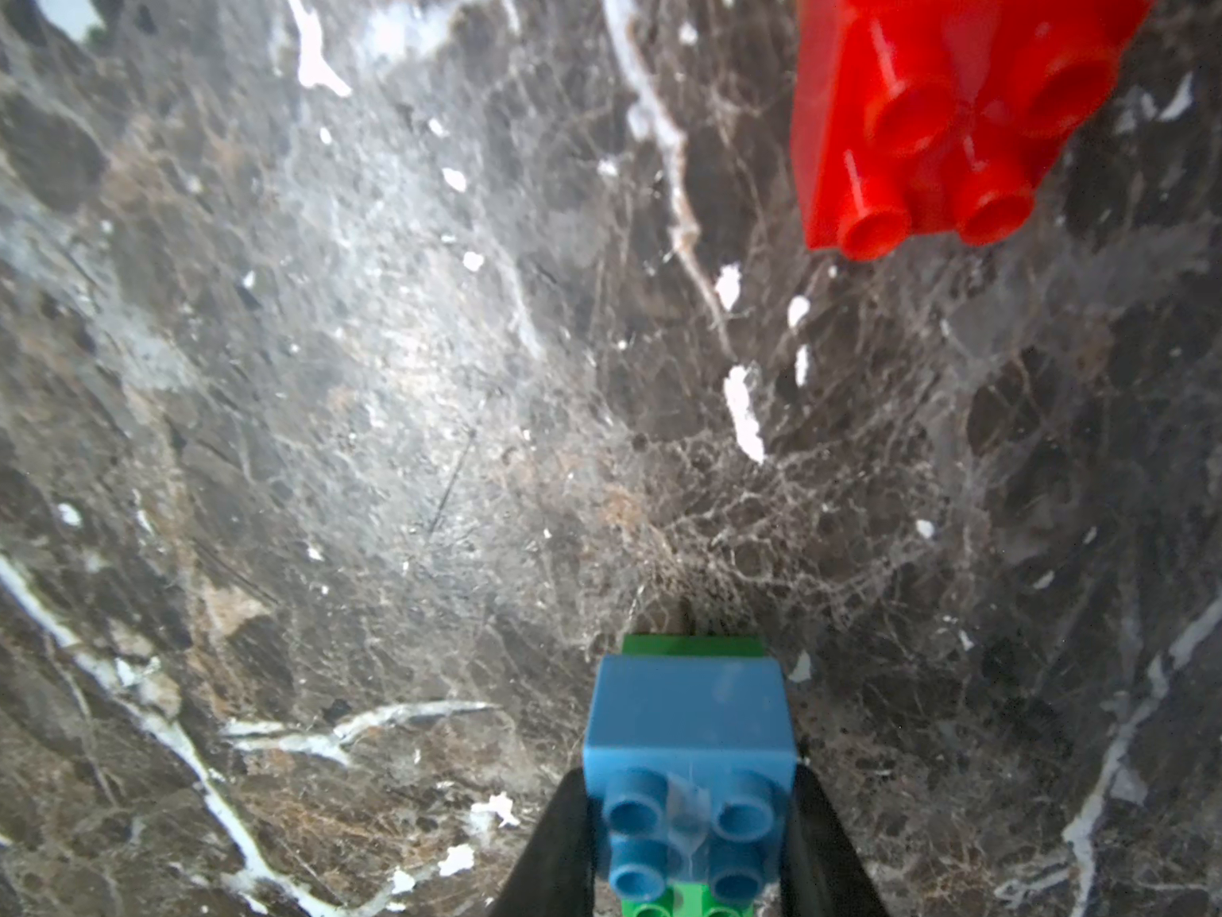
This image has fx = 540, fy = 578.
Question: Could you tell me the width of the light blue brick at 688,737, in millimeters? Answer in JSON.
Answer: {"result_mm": 32}

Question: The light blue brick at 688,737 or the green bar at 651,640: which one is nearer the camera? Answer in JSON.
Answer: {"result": "light blue brick"}

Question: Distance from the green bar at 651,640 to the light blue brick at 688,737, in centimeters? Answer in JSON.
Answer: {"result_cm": 3.9}

